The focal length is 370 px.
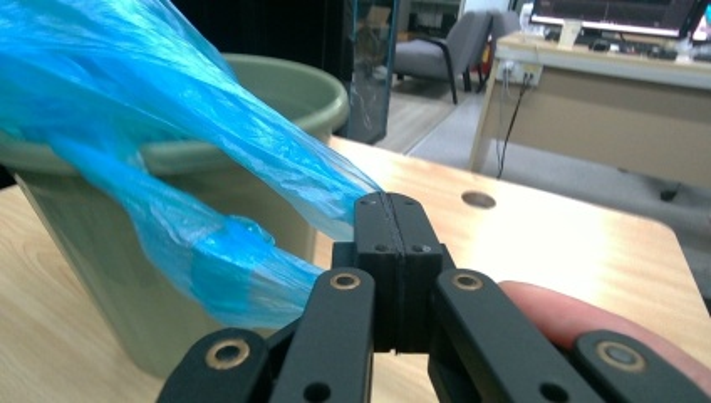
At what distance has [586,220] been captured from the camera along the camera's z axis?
1.651ft

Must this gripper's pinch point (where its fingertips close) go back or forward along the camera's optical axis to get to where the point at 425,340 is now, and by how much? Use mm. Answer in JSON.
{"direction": "back", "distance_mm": 31}

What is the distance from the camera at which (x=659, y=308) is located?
369mm

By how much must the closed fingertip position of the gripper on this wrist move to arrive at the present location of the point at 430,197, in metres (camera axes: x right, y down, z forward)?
(0.102, -0.012, 0.422)

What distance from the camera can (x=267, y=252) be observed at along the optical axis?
0.129 meters

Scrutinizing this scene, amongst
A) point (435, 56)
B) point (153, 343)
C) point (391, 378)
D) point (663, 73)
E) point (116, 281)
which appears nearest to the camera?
point (116, 281)

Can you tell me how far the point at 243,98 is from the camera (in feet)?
0.456

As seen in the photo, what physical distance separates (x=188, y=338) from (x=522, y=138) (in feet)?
5.394

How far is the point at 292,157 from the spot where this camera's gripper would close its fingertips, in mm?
42

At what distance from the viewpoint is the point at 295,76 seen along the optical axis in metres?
0.312

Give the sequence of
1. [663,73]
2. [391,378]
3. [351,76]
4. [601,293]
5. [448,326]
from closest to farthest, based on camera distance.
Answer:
[448,326] < [391,378] < [601,293] < [663,73] < [351,76]

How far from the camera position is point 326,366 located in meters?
0.051

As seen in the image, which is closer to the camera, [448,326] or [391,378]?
[448,326]

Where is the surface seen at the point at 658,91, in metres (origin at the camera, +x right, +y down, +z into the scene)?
(1.110, -0.401, 1.322)

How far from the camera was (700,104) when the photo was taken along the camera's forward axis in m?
1.289

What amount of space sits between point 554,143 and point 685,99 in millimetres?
433

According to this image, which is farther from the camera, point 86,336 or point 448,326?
point 86,336

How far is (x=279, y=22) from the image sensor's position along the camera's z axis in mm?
1451

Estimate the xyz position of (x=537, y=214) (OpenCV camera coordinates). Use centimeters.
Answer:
(25.7, 1.8, 51.0)

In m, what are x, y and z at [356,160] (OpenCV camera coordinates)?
(0.003, -0.070, 0.623)

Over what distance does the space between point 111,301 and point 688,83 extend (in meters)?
1.752

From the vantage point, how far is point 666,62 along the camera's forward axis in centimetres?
131.7

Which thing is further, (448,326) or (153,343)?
(153,343)

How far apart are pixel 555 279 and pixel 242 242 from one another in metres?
0.381

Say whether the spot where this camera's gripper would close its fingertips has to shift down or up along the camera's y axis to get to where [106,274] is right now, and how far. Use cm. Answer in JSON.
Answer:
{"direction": "down", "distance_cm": 3.4}

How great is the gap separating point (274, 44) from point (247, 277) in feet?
5.124

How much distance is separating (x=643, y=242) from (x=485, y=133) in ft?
4.248
